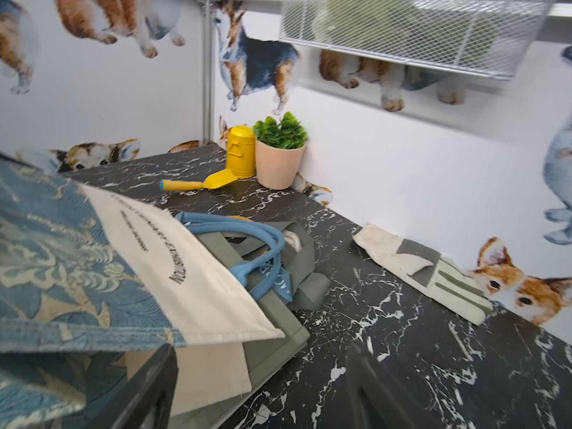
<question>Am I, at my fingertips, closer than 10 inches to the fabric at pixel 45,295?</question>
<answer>Yes.</answer>
